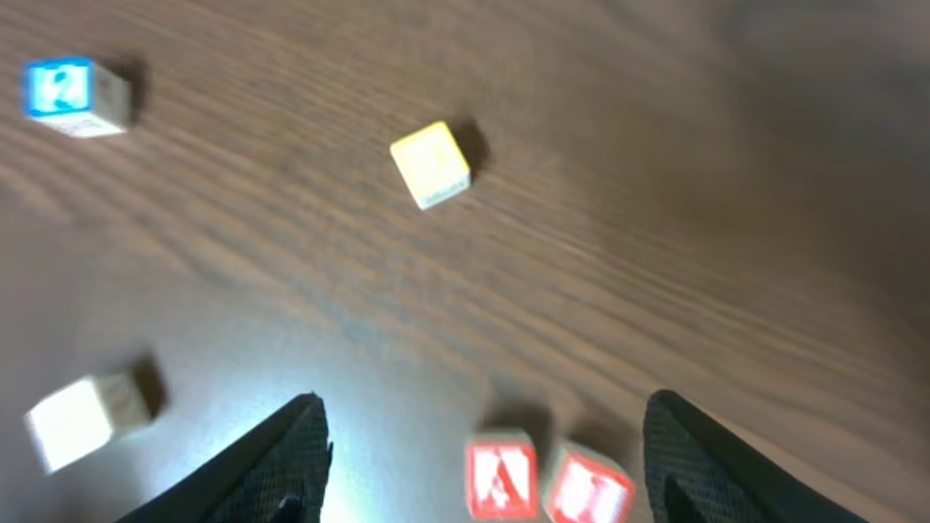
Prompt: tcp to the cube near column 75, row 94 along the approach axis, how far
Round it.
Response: about 19 centimetres

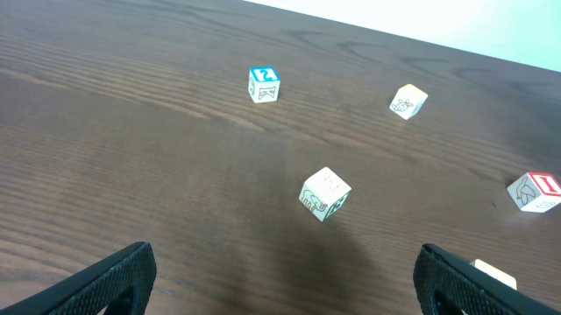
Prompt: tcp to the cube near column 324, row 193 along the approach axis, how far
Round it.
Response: about 13 centimetres

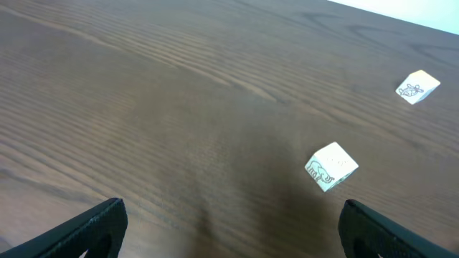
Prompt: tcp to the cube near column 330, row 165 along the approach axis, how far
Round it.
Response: about 10 centimetres

